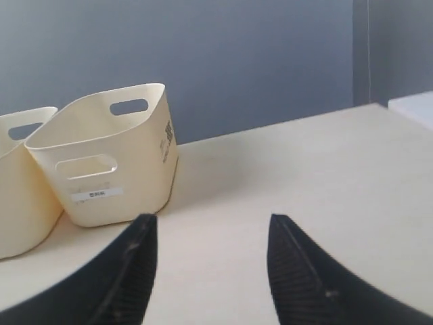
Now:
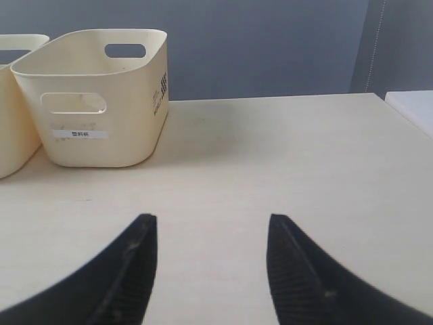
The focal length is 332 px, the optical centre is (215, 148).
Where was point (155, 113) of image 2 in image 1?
[164, 161]
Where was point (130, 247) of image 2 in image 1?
on the gripper
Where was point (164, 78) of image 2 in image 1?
[168, 126]
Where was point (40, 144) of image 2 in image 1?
[62, 210]
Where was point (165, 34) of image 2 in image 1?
[163, 85]
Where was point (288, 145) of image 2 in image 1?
[298, 169]
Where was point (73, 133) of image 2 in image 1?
[90, 194]
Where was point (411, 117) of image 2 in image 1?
[416, 120]
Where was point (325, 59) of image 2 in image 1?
[321, 78]
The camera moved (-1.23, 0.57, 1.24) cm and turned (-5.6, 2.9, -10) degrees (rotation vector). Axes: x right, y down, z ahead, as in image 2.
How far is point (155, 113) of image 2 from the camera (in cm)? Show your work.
Match in image 1: (164, 161)
Lens distortion: small
With the camera's turn undone = (164, 161) rotated by (5.6, -2.9, 10) degrees = (148, 118)
Shift in x = 148 − 155 = -7 px, too small to triangulate
Depth by eye ≈ 49.7 cm
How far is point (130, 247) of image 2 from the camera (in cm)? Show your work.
Match in image 1: it moves with the camera, so can't triangulate
Depth by eye ≈ 9.1 cm
